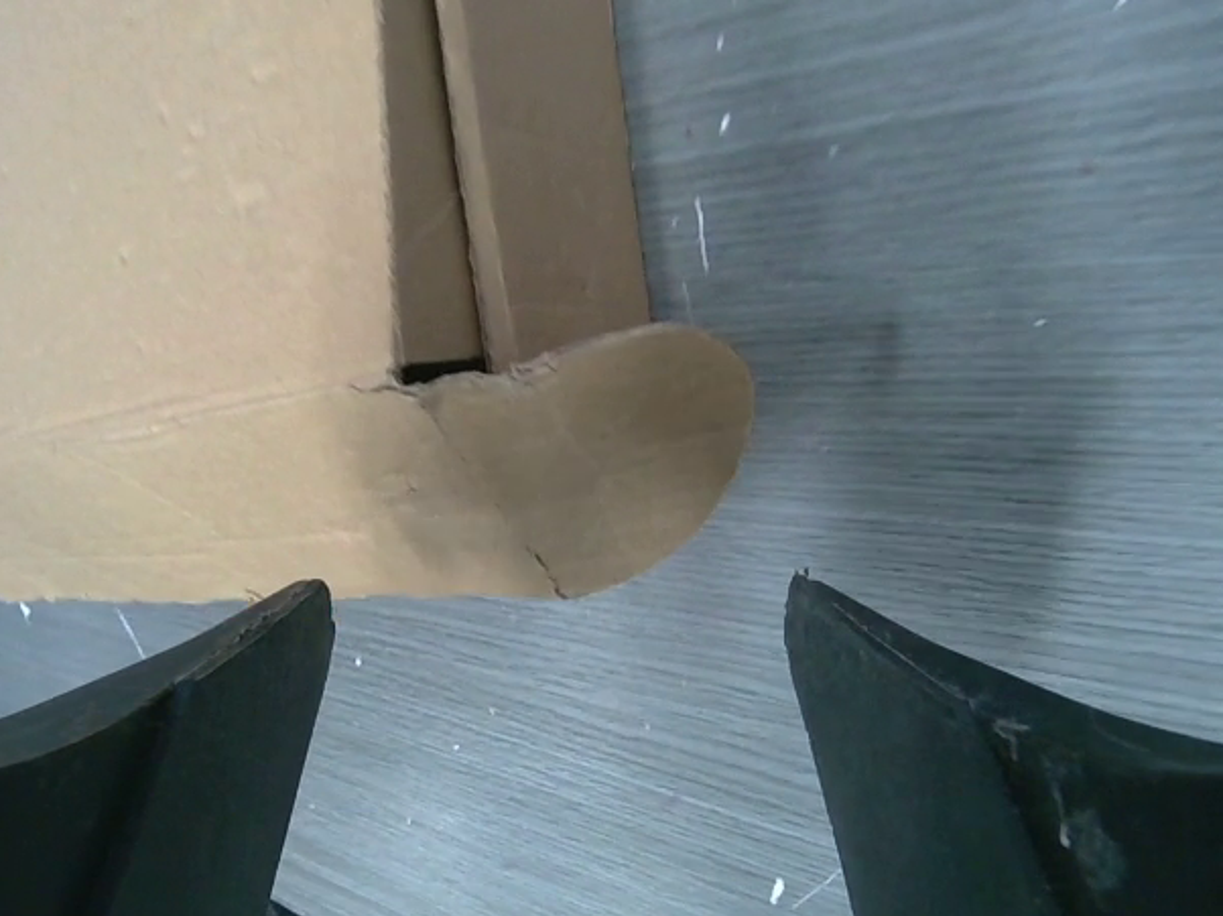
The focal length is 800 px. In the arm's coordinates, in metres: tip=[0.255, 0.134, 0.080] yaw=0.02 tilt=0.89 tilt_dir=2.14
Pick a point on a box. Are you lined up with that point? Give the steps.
Box: at (222, 222)
Where the gripper would land if lowered straight down: (567, 585)
Error right in the picture ≈ -0.068 m
Error up in the picture ≈ 0.071 m
Picture right, in the arm's axes = (cos(yaw), sin(yaw)) = (cos(0.02), sin(0.02)) = (1.000, 0.020)
Picture up, in the arm's axes = (-sin(yaw), cos(yaw)) = (-0.020, 1.000)
Move = error right · picture right + error up · picture up = -0.068 · (1.000, 0.020) + 0.071 · (-0.020, 1.000) = (-0.069, 0.070) m
Goal = tip + move = (0.255, 0.134) + (-0.069, 0.070) = (0.186, 0.204) m
Length of the move = √((-0.069)² + 0.070²) = 0.098 m
Lined up (within 0.02 m)? 0.098 ≥ 0.02, so no
